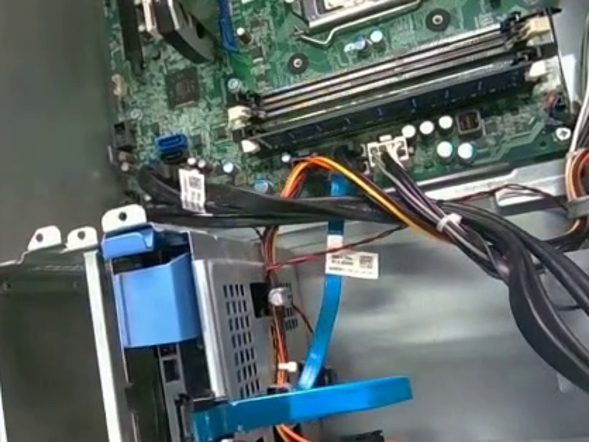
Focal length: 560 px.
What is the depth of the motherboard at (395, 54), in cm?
32.1
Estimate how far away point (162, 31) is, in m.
0.279
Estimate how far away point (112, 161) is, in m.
0.345
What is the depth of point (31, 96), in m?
0.278
